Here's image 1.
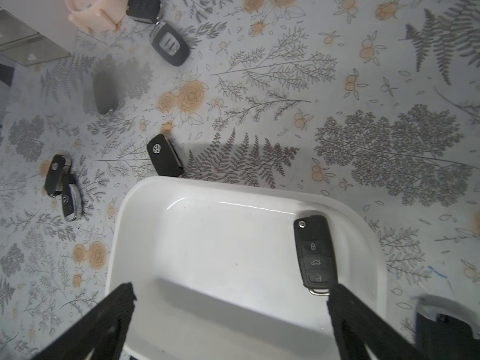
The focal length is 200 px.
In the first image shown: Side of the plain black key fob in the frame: left.
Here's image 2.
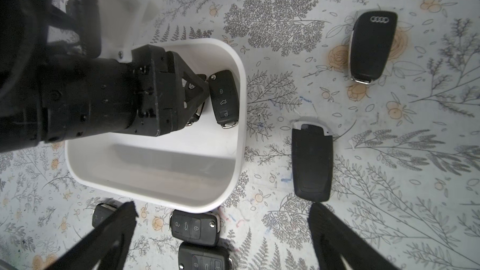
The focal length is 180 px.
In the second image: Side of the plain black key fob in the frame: right.
